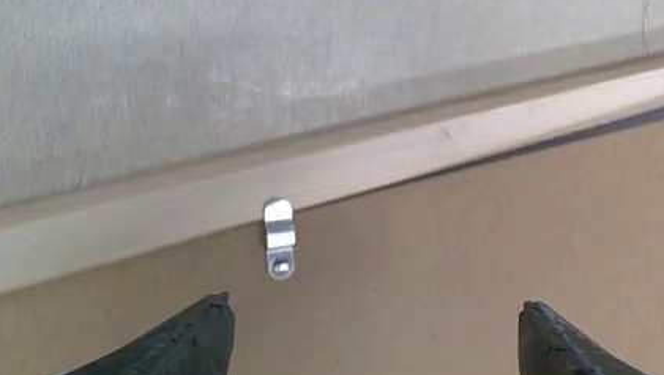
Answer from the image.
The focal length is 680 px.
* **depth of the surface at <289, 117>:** 20.1 cm
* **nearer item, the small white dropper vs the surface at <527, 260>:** Not in the image
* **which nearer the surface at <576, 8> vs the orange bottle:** Not in this picture
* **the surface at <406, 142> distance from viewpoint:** 19.8 cm
